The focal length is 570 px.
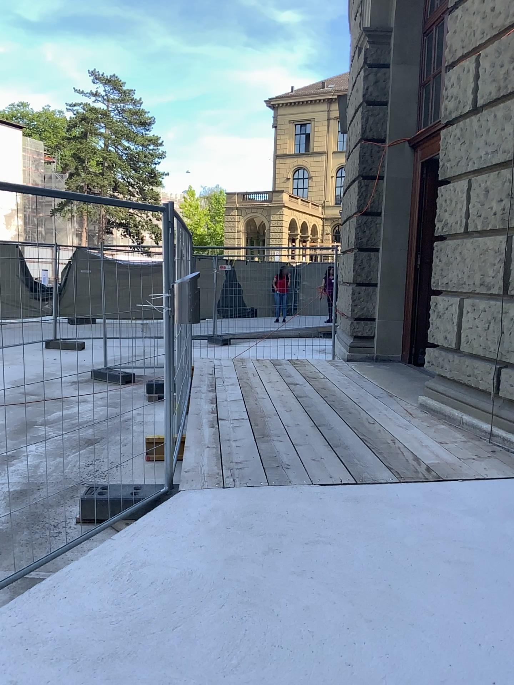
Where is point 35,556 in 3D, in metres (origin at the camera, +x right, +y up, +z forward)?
(-1.25, -1.25, 3.22)

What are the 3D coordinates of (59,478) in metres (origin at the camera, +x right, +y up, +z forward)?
(-1.47, -1.07, 4.24)

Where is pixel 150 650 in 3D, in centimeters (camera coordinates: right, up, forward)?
(-39, -117, 212)

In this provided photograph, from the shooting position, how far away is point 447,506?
328cm

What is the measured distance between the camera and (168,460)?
359 cm

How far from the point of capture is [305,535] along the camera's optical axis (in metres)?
2.93

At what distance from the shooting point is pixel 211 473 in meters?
3.82

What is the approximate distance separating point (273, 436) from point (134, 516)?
1464 millimetres

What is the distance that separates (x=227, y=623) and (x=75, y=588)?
0.72 m

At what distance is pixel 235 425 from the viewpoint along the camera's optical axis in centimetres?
485

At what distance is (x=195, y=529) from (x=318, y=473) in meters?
1.10

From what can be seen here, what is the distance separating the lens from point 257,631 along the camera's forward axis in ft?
7.27

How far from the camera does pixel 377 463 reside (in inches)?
157

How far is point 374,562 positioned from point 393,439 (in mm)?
1860

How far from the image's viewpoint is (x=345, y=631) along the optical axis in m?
2.22

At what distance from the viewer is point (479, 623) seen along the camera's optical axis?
2262 mm
